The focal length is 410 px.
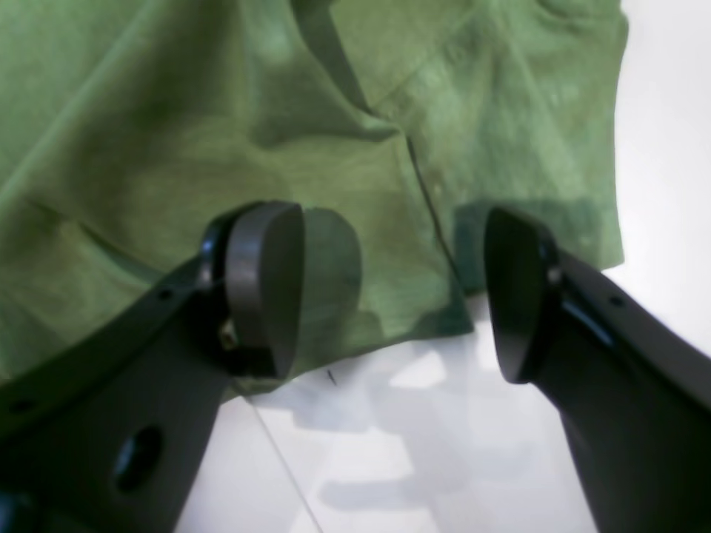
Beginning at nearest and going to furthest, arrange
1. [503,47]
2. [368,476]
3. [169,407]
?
[169,407]
[503,47]
[368,476]

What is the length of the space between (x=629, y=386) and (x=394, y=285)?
0.08 metres

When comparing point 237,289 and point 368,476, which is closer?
point 237,289

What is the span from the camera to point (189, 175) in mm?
132

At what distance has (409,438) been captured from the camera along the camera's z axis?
16.5 cm

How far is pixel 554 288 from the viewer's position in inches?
3.01

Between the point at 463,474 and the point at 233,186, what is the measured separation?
0.14 meters

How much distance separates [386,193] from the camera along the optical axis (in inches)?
4.78

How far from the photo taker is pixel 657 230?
12.6cm

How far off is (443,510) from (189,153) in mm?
170

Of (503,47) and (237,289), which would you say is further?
(503,47)

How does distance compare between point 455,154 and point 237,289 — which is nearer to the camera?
point 237,289

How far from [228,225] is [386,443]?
0.398 feet

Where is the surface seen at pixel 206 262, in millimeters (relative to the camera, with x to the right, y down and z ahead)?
(-30, -1, 84)

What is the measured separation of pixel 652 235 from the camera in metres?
0.13

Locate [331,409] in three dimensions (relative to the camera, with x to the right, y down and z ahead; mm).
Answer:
(-9, 59, 170)

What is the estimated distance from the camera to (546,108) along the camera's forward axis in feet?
0.38

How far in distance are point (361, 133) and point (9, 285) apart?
12.6cm

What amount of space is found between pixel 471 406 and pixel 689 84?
12.9 cm

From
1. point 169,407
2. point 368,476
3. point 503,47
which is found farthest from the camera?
point 368,476

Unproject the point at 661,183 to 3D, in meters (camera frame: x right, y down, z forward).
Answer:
(0.098, -0.026, 0.121)

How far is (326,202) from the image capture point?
125 millimetres

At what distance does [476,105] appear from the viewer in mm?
120
